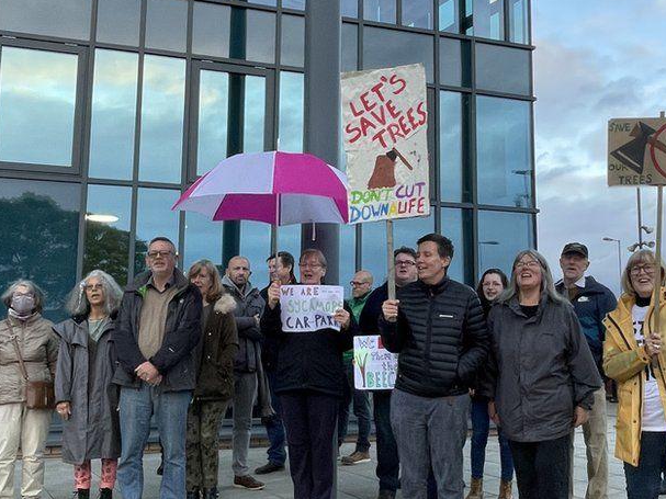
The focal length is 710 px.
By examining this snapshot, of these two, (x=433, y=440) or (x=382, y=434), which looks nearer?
(x=433, y=440)

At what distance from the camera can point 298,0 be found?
10.8m

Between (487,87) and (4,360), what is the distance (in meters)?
8.28

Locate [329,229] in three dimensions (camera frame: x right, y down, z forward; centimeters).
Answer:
(-2, -17, 631)

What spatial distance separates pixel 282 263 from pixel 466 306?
2359 mm

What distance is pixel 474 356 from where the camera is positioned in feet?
14.6

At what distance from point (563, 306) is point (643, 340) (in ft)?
2.12

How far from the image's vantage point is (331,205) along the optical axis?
242 inches

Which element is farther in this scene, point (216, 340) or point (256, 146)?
point (256, 146)

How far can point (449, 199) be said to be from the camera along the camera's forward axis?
10879mm

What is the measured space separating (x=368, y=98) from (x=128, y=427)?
9.84 ft

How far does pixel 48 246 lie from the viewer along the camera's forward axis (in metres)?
9.30

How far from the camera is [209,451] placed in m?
5.91

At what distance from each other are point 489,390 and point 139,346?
2555mm

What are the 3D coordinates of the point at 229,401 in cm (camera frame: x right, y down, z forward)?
(-88, 132, 625)

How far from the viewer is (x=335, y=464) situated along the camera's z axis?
5.62m

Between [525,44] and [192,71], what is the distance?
17.8ft

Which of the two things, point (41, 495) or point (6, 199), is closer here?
point (41, 495)

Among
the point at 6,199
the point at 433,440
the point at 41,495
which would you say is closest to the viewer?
the point at 433,440

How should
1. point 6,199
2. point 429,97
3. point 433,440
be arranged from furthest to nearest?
point 429,97, point 6,199, point 433,440

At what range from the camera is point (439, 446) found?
14.6ft

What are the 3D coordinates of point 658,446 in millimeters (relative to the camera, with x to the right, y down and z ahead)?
(1744, 1058, 3690)

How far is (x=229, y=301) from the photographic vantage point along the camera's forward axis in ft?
19.8
